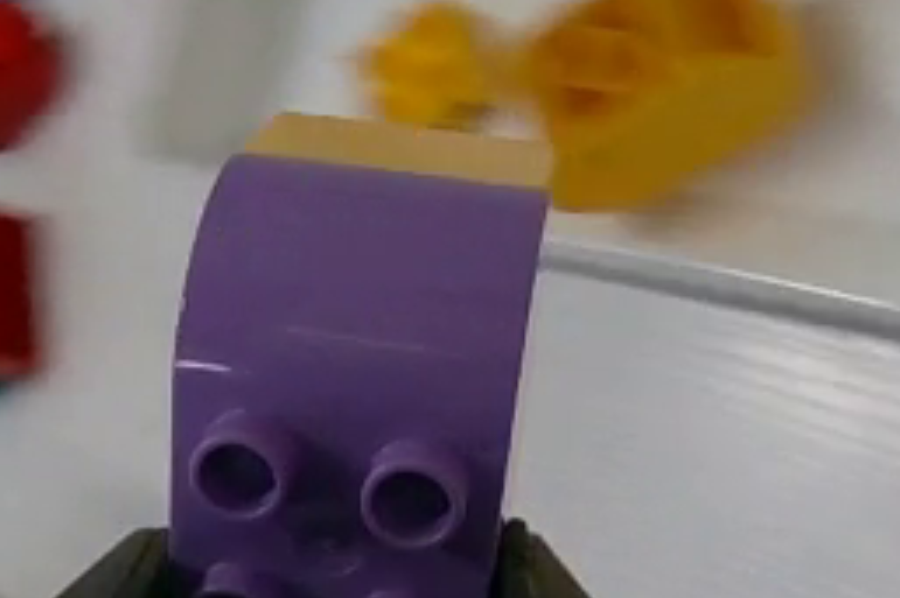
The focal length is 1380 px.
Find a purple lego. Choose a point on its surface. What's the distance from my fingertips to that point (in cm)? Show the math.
Where the fingertips would meet: pixel (333, 562), depth ≈ 14.9 cm
Purple lego: pixel (351, 326), depth ≈ 12.2 cm
Forward = object depth − fingertip depth = 12.2 − 14.9 = -2.7 cm
Right of the fingertips ≈ 0.3 cm
Down from the fingertips ≈ -2.4 cm
Straight-line distance = √(forward² + right² + down²) = √((-2.7)² + 0.3² + (-2.4)²) = 3.6 cm
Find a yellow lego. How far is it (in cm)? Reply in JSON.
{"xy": [674, 71], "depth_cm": 27.5}
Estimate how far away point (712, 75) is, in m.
0.28
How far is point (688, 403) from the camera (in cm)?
30.5
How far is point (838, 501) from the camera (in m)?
0.28
